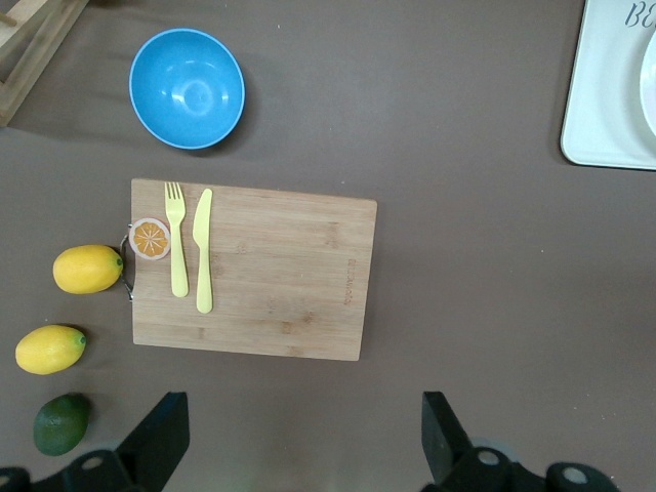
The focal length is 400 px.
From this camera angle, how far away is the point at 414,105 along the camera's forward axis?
52.9 centimetres

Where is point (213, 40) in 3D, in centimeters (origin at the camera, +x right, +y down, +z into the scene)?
(-13.5, -24.1, 45.2)

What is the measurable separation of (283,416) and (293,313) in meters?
0.176

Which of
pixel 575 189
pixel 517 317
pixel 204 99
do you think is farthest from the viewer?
pixel 517 317

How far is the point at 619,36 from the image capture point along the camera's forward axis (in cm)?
51.8

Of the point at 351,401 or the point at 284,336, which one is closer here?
the point at 284,336

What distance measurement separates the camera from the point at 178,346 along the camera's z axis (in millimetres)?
575

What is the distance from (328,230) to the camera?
54.5 centimetres

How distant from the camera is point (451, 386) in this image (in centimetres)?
61.5

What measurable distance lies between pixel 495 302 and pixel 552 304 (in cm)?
8.9

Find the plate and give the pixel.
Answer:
(648, 92)

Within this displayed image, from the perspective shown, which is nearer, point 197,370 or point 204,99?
point 204,99

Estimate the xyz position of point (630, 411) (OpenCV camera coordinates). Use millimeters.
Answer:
(482, 260, 635)

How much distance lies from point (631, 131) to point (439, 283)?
0.335 m

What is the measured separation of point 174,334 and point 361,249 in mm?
295

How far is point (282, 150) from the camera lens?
53.5cm

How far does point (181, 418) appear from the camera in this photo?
0.147 meters

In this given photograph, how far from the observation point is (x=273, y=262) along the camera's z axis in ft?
1.811
